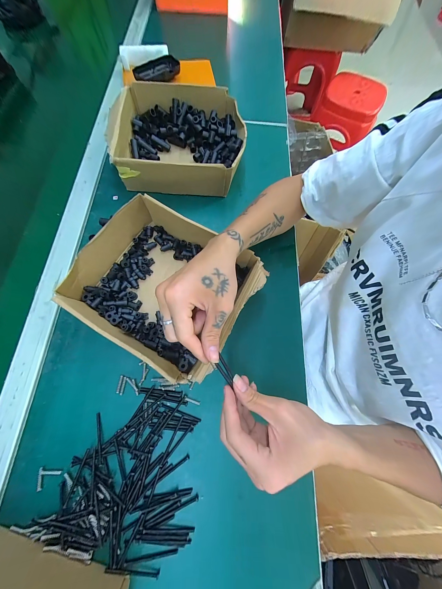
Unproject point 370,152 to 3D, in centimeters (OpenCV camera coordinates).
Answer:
(17.9, -16.9, 24.0)

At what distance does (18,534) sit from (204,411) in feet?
0.81

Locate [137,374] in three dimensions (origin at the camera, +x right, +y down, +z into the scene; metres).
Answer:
(-0.125, 0.120, 0.299)

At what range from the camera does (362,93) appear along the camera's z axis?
2.856 ft

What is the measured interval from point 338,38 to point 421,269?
124.3 cm

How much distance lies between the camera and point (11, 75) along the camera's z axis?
1.771 ft

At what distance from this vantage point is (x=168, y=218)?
322 mm

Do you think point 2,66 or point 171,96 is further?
point 2,66

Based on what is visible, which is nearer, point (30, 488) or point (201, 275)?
point (201, 275)

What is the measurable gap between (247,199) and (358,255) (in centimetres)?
23.5

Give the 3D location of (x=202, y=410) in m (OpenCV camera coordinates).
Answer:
(-0.027, 0.168, 0.290)

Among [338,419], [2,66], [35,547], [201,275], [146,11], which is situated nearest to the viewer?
[201,275]

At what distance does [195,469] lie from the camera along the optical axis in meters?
0.27

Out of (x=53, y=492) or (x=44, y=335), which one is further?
(x=44, y=335)

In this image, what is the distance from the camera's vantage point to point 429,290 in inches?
7.91

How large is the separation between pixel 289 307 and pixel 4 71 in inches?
36.47

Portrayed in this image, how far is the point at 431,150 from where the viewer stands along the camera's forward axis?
0.640ft

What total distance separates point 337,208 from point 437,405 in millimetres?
267

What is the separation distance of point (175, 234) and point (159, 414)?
28.6cm

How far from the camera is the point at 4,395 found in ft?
0.92

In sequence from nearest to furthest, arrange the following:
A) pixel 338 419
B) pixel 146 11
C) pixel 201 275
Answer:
1. pixel 201 275
2. pixel 338 419
3. pixel 146 11

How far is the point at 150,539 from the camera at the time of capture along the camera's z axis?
9.49 inches

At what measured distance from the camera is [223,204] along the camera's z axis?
16.05 inches
